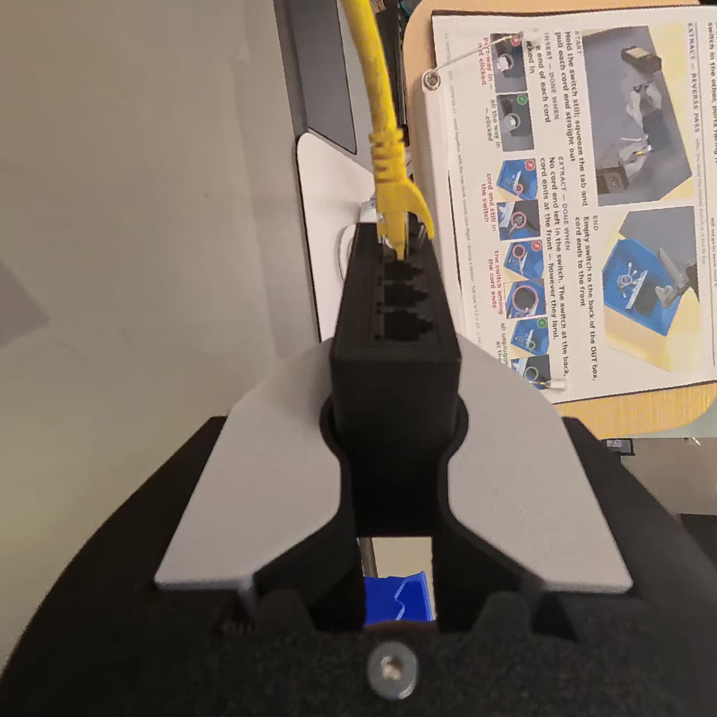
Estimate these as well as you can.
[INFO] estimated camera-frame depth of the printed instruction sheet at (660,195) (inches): 12.2
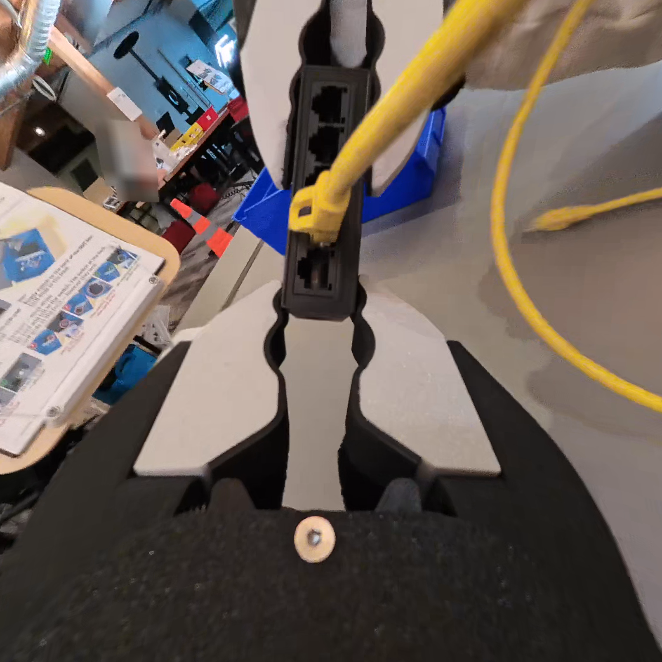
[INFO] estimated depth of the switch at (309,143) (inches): 4.1
